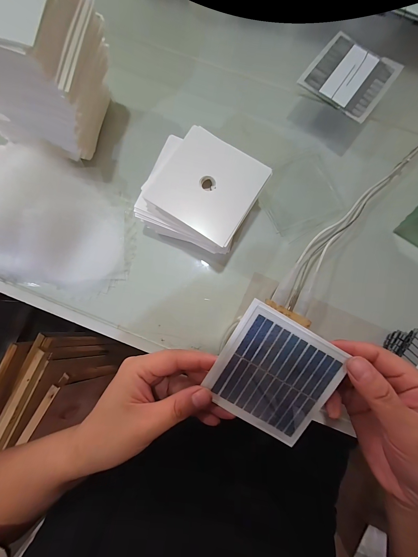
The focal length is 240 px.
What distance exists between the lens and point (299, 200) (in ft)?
1.024

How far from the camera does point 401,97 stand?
0.328 meters

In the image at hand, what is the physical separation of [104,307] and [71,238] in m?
0.090

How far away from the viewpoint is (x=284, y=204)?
31.2 cm

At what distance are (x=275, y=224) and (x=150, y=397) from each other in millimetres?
245

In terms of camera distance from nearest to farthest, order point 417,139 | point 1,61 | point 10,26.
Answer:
point 1,61, point 10,26, point 417,139

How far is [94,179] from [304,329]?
29.2 centimetres

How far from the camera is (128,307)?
0.296 meters

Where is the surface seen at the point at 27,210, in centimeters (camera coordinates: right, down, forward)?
(-19.7, -7.4, 25.7)

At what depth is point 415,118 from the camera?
1.058ft

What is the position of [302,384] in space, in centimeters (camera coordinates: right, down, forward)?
(7.8, 8.8, 19.7)

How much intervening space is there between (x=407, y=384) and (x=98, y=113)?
418 mm

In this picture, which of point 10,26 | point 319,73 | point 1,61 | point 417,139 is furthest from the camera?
point 417,139

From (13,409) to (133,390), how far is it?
1.767 ft

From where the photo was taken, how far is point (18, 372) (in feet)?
1.854

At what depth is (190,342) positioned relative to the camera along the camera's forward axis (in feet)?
0.946

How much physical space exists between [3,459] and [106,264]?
215mm

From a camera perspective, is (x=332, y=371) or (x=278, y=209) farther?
(x=278, y=209)

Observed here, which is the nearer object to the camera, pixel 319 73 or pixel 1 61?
pixel 1 61

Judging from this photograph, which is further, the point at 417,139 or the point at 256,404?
the point at 417,139

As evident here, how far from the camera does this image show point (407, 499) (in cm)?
17.3

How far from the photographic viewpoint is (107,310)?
0.294m

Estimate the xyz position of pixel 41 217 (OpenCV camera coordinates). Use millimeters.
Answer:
(-186, -68, 263)
